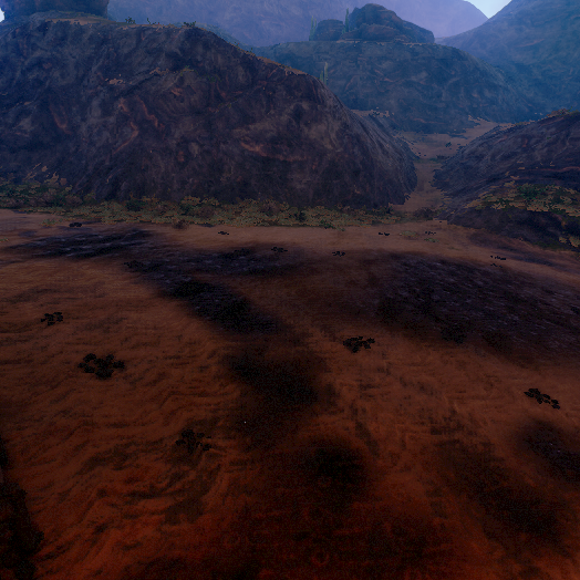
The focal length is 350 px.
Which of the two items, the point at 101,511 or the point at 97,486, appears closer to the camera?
the point at 101,511

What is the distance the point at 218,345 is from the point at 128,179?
765 inches

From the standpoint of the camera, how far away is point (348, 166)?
27.2 meters

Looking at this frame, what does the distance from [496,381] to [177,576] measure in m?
6.56

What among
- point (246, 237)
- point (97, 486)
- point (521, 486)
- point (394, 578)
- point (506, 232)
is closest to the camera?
point (394, 578)

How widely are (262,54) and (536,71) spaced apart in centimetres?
4663

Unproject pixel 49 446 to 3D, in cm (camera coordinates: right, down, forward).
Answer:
(-343, 223, 491)

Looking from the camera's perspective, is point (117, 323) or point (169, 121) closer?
point (117, 323)

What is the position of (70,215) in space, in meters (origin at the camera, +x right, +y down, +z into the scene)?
(-11.77, -3.97, 18.75)

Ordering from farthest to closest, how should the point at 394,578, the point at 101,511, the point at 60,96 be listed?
the point at 60,96
the point at 101,511
the point at 394,578

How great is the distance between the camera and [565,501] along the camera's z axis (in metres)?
4.58

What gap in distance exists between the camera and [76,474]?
179 inches

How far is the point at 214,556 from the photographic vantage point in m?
3.76

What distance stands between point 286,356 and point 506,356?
5096mm

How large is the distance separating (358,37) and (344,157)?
46.7 m

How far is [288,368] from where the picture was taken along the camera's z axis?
7165 mm

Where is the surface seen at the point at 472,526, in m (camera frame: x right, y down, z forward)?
(2.22, 2.90, 4.32)

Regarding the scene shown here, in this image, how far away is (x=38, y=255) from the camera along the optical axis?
1250 centimetres

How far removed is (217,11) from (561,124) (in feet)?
245

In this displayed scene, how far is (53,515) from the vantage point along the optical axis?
13.2 ft

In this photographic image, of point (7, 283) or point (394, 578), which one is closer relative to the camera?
point (394, 578)

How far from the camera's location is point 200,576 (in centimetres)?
356

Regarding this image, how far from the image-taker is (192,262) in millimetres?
12930
